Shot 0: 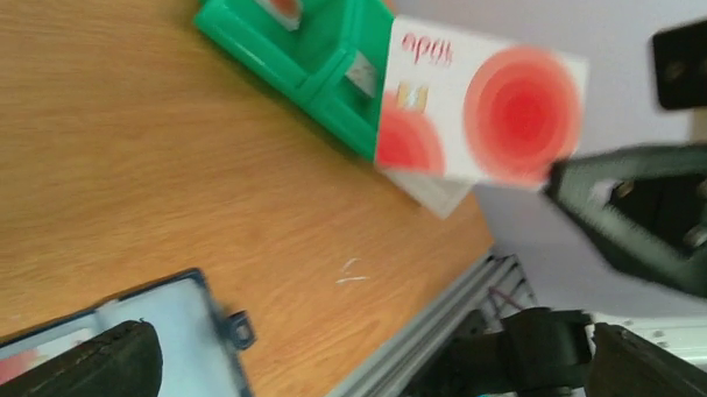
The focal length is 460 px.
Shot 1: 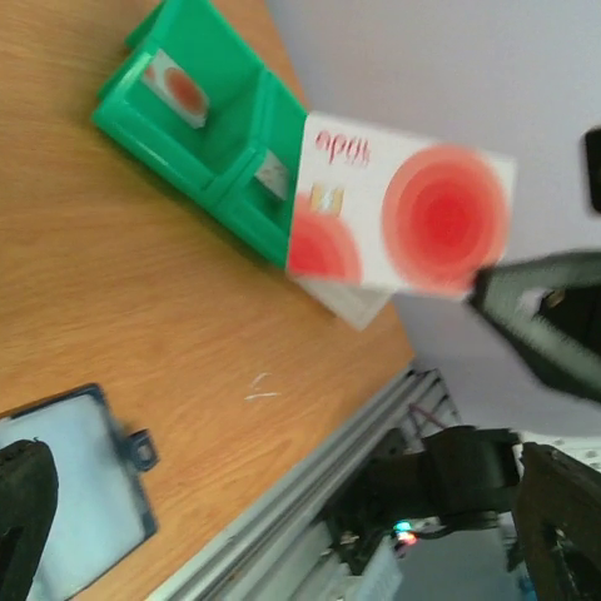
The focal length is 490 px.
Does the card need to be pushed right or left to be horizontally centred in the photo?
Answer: Left.
